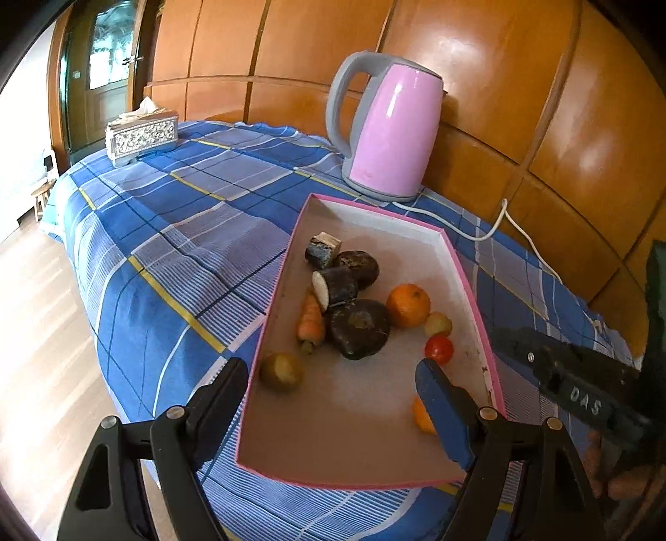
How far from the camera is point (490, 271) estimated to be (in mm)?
342

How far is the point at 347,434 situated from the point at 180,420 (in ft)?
0.39

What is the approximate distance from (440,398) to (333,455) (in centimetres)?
9.5

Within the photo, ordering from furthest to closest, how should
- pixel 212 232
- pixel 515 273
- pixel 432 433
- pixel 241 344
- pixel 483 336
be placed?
pixel 515 273 → pixel 212 232 → pixel 483 336 → pixel 241 344 → pixel 432 433

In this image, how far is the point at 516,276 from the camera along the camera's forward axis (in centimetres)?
36.4

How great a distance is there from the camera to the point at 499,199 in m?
0.45

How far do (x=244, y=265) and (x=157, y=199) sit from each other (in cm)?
20.7

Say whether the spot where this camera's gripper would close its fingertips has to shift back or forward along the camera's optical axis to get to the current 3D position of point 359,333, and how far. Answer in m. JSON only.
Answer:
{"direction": "forward", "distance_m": 0.048}

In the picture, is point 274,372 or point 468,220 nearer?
point 274,372

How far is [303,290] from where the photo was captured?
22.8 cm

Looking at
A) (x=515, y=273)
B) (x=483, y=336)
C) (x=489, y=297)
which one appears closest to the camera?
(x=483, y=336)

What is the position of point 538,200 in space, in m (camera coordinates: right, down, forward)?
(0.453, -0.193, 0.394)

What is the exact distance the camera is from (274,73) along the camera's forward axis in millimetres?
511

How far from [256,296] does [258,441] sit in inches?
4.77

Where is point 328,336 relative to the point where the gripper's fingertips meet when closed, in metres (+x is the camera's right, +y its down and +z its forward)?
(-0.001, 0.002, 0.067)

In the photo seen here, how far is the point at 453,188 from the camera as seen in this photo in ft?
1.62

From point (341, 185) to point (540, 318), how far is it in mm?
398

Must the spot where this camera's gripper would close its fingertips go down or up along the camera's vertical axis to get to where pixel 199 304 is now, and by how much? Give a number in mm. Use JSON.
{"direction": "up", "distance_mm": 22}

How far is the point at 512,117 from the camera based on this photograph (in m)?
0.33

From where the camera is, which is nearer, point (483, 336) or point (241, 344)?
point (241, 344)

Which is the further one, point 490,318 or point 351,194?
point 351,194

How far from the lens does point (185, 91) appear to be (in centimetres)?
65.6

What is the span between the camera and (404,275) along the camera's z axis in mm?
275

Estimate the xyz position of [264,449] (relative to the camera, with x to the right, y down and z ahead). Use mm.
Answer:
(-40, 98, 132)

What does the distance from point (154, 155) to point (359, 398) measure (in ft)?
1.98

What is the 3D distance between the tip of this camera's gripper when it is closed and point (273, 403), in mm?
60

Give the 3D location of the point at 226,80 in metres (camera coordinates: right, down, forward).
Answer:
(-0.339, -0.680, 0.572)
